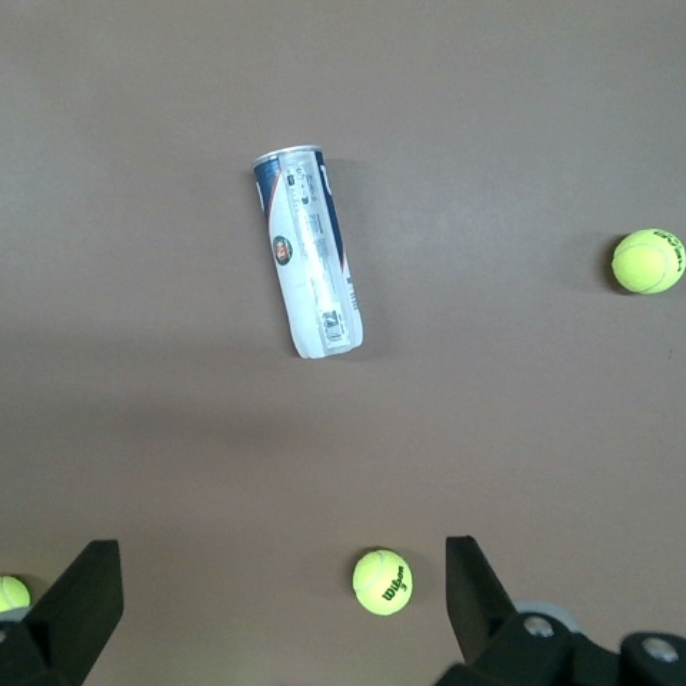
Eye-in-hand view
If the photo were flipped horizontally, which side would the yellow-green felt tennis ball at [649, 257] be on, left or right?
a) right
b) left
b
Stitching this image onto the left end of a panorama, would the yellow-green felt tennis ball sit nearer the stitch line than the far edge?
a) no
b) yes
b
